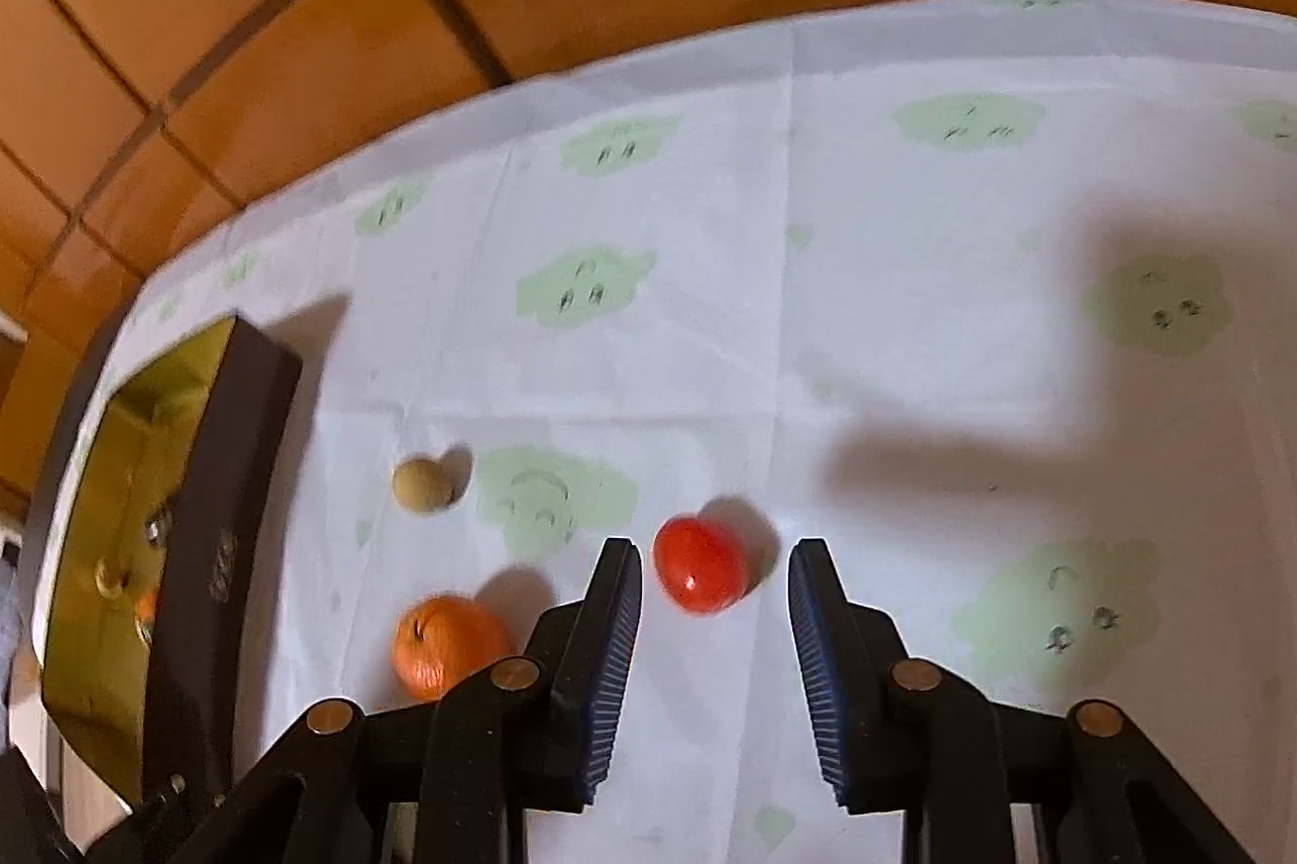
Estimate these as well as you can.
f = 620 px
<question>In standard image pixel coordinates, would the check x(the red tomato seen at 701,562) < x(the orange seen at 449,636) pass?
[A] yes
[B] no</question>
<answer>[B]</answer>
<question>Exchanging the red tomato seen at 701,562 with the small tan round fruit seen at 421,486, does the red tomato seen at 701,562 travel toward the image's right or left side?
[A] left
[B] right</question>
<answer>[A]</answer>
